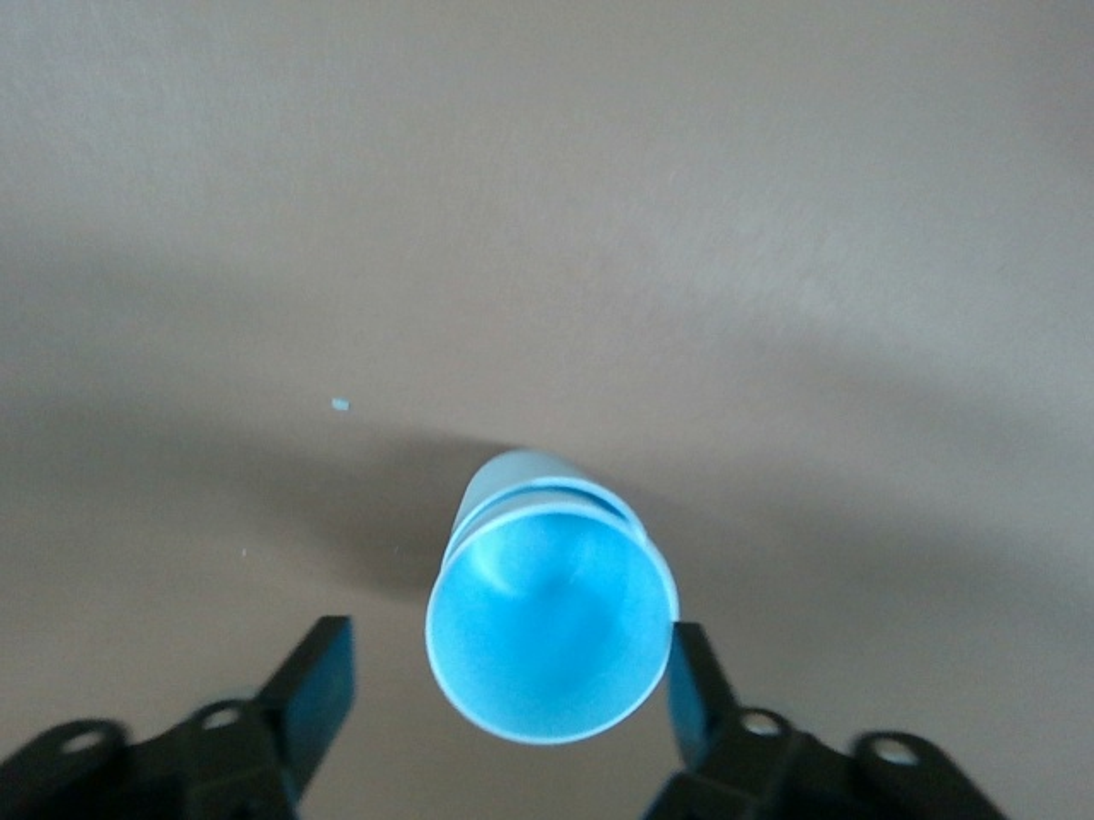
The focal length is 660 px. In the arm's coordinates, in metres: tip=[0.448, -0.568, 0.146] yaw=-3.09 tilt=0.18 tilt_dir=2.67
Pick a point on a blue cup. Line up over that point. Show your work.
Blue cup: pixel (552, 610)
Where the gripper would land: (480, 497)
Gap right in the image ≈ 0.028 m
Gap up in the image ≈ -0.043 m
Image right, in the arm's axes = (cos(yaw), sin(yaw)) = (cos(-3.09), sin(-3.09)) = (-0.999, -0.052)
Image up, in the arm's axes = (-sin(yaw), cos(yaw)) = (0.052, -0.999)
Move = gap right × image right + gap up × image up = 0.028 × (-0.999, -0.052) + (-0.043) × (0.052, -0.999) = (-0.030, 0.042) m
New position = tip + move = (0.448, -0.568) + (-0.030, 0.042) = (0.418, -0.526) m
Distance to move = √((-0.030)² + 0.042²) = 0.052 m
Lined up to begin with (within 0.02 m)? 0.052 ≥ 0.02, so no
